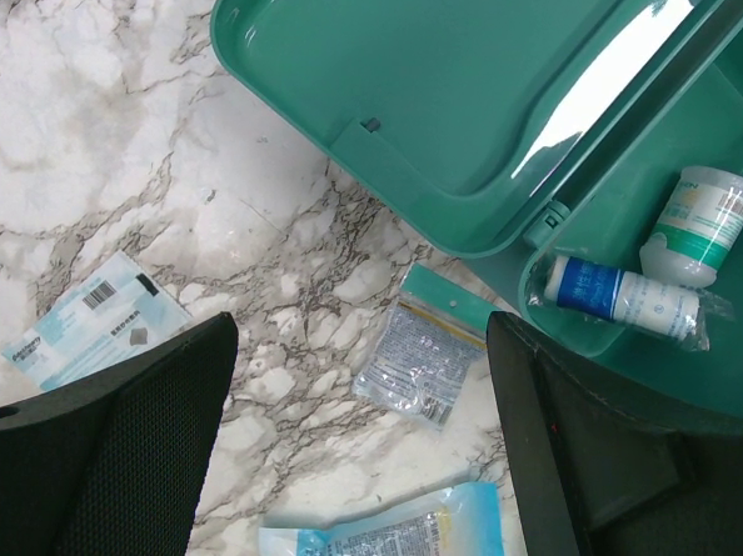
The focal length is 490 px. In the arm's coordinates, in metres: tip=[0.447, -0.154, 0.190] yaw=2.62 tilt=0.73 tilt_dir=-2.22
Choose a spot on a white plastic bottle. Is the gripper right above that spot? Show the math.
White plastic bottle: pixel (702, 219)
Where the gripper would land: (342, 251)
Gap right in the picture: about 0.215 m
Gap up in the picture: about 0.022 m
Picture right, in the arm's axes = (cos(yaw), sin(yaw)) = (cos(2.62), sin(2.62)) = (-0.867, 0.498)
Picture up, in the arm's axes = (-sin(yaw), cos(yaw)) = (-0.498, -0.867)
Move = gap right * picture right + gap up * picture up = 0.215 * (-0.867, 0.498) + 0.022 * (-0.498, -0.867) = (-0.197, 0.088) m
Goal = tip + move = (0.447, -0.154) + (-0.197, 0.088) = (0.250, -0.066) m
Distance to move = sqrt((-0.197)^2 + 0.088^2) = 0.216 m
Lined up (within 0.02 m)? 0.216 >= 0.02, so no
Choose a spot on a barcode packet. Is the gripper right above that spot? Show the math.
Barcode packet: pixel (119, 315)
Where the gripper would land: (342, 251)
Gap right in the picture: about -0.139 m
Gap up in the picture: about -0.036 m
Picture right, in the arm's axes = (cos(yaw), sin(yaw)) = (cos(2.62), sin(2.62)) = (-0.867, 0.498)
Picture up, in the arm's axes = (-sin(yaw), cos(yaw)) = (-0.498, -0.867)
Move = gap right * picture right + gap up * picture up = -0.139 * (-0.867, 0.498) + (-0.036) * (-0.498, -0.867) = (0.138, -0.038) m
Goal = tip + move = (0.447, -0.154) + (0.138, -0.038) = (0.585, -0.192) m
Distance to move = sqrt(0.138^2 + (-0.038)^2) = 0.143 m
Lined up (within 0.02 m)? 0.143 >= 0.02, so no
